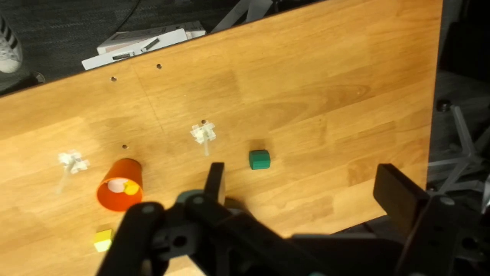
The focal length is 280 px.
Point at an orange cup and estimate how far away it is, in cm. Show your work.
Location: (124, 171)
Edge pixels: (119, 160), (119, 211)
Apparent size = 211 - 160 = 51 px
Real size: about 9.7 cm
Distance = focal length * real size / apparent size = 280 * 9.7 / 51 = 53.3 cm
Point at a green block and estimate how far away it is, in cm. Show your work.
Location: (259, 157)
Edge pixels: (249, 160), (270, 158)
Apparent size = sqrt((270 - 249)^2 + (160 - 158)^2) = 21 px
Real size: about 4.3 cm
Distance = focal length * real size / apparent size = 280 * 4.3 / 21 = 57.3 cm
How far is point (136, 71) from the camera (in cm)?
48.8
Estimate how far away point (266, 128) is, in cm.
59.0
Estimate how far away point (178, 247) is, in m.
0.11
